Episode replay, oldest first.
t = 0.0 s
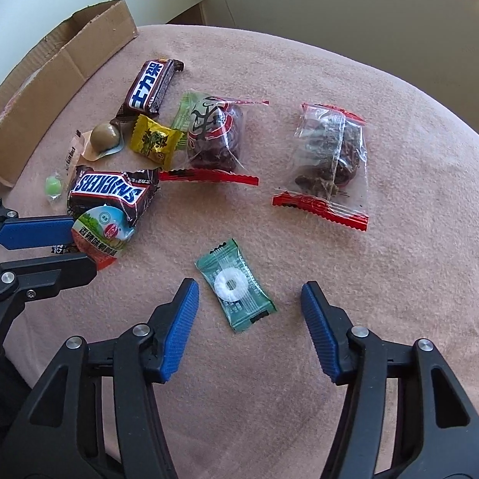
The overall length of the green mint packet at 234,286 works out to 4.5 centimeters.
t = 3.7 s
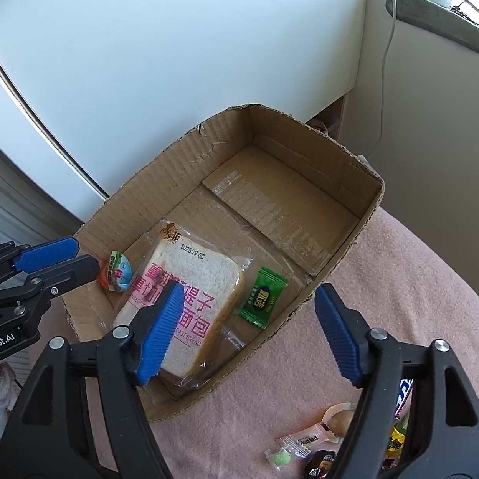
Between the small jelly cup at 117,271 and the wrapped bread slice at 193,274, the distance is 9.0 centimeters.
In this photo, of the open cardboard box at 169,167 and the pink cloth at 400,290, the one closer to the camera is the pink cloth.
